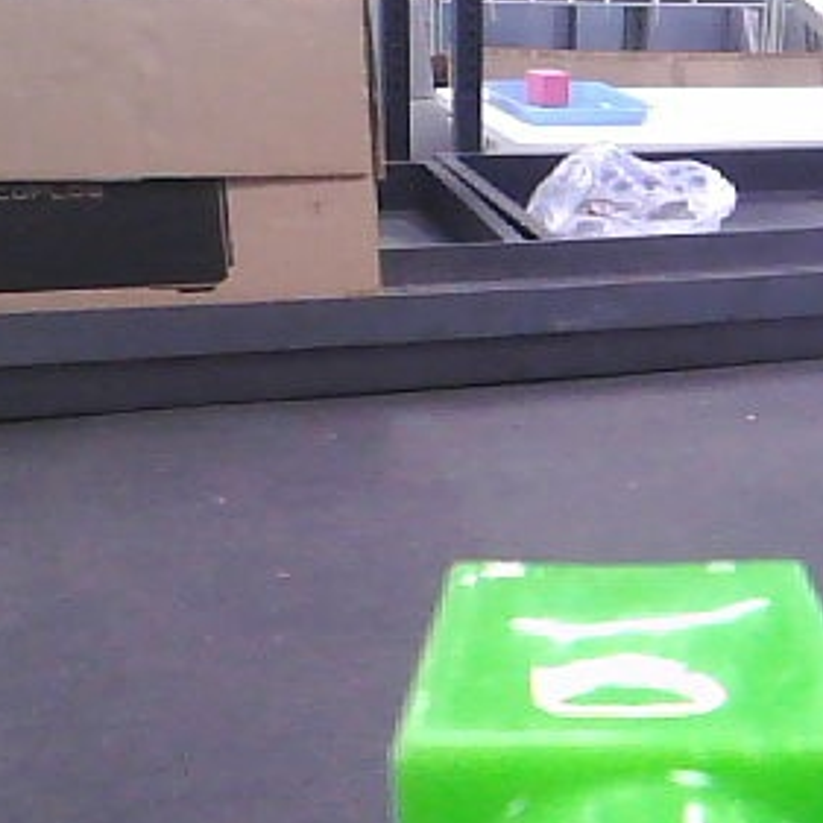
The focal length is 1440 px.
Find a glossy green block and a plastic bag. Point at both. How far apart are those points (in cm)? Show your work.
Glossy green block: at (645, 765), depth ≈ 9.6 cm
Plastic bag: at (604, 188), depth ≈ 181.2 cm
Difference in the image plane ≈ 46.5 cm
Depth difference = 181.2 - 9.6 = 171.6 cm
Straight-line distance = √(difference in the image plane² + depth difference²) = √(46.5² + 171.6²) = 177.8 cm
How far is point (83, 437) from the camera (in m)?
0.973
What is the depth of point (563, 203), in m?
1.812
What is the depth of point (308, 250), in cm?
103.0
